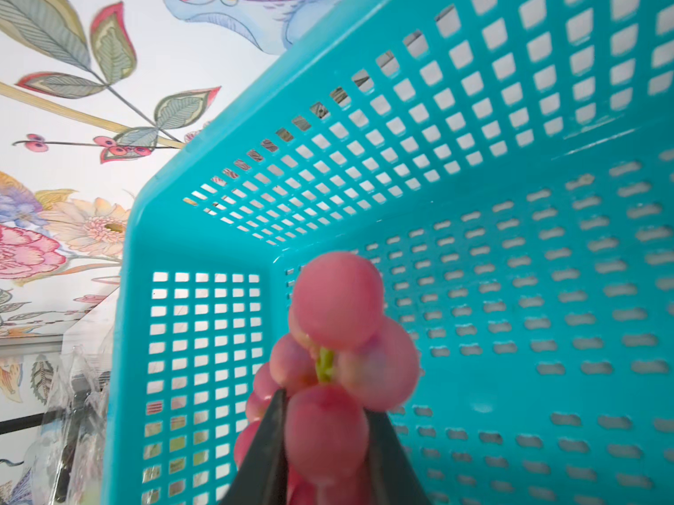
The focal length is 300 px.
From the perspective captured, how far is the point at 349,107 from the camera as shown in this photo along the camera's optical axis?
4.85 inches

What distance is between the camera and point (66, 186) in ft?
0.818

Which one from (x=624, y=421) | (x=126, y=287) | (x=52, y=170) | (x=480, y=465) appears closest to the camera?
(x=624, y=421)

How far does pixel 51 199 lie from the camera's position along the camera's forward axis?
25.9 cm

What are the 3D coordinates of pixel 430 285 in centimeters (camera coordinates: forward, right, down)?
(17.2, 5.2, 1.7)

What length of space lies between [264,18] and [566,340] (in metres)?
0.223

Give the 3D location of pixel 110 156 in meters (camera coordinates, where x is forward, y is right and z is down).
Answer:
(0.234, -0.189, -0.075)

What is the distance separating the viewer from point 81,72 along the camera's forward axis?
0.172 meters

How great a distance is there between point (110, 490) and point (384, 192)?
209 mm

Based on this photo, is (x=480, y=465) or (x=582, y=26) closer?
(x=582, y=26)

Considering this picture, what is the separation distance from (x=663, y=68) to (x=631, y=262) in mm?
66

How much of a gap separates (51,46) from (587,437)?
12.59 inches

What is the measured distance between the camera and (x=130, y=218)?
18.3 cm

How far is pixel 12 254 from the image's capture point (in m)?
0.320

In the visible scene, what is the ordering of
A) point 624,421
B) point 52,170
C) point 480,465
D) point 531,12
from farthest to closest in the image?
point 52,170
point 480,465
point 624,421
point 531,12

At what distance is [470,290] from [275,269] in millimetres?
146

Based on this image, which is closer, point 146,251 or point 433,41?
point 433,41

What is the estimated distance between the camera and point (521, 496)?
14.0 centimetres

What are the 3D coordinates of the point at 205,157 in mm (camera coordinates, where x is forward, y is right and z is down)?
(146, -67, -45)

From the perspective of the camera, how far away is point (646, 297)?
4.87 inches

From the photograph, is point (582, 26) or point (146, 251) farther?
point (146, 251)

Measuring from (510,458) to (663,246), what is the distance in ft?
0.336

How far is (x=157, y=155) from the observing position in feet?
0.809
